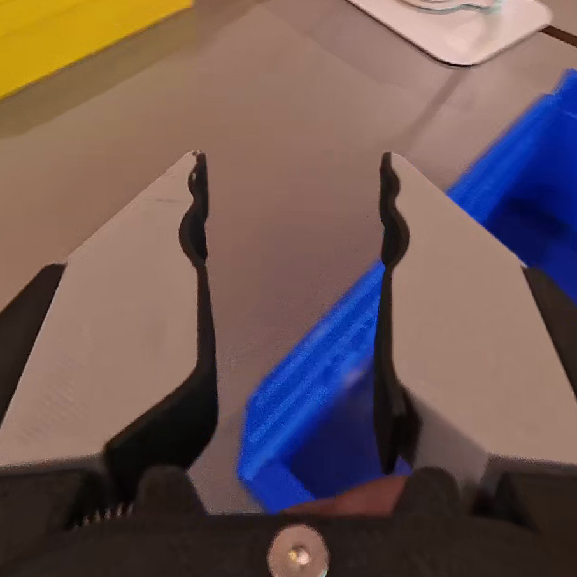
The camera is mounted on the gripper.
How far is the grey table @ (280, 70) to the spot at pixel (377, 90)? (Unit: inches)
3.5

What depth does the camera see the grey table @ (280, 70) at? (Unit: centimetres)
43.8

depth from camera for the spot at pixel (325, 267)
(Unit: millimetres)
341

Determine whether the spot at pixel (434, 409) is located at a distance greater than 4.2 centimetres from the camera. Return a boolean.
true

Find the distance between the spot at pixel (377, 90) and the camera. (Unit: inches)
16.9

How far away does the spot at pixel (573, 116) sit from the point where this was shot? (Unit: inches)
12.2

